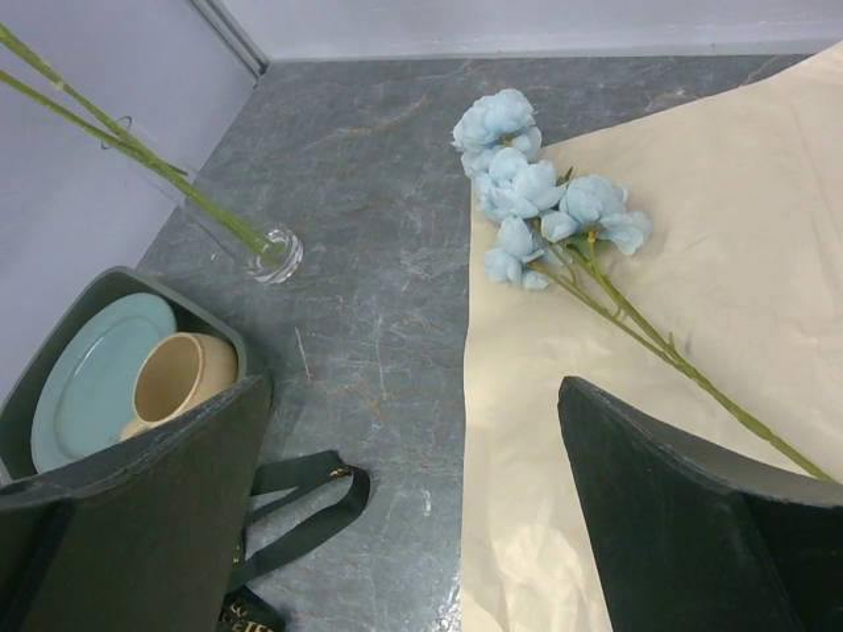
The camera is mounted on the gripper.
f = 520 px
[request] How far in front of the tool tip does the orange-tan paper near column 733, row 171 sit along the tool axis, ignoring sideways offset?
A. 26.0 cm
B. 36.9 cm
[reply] A
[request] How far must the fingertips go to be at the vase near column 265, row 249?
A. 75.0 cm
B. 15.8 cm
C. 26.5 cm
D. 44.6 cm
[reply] D
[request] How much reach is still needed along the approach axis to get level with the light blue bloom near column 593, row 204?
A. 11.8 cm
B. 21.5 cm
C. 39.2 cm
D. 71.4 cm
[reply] B
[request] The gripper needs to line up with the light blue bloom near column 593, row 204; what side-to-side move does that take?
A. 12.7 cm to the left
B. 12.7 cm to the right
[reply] B
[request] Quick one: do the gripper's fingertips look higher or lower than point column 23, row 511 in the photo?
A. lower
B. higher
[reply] B
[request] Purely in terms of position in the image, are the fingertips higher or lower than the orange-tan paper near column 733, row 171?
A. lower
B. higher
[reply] A
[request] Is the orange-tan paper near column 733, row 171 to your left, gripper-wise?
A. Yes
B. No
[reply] B
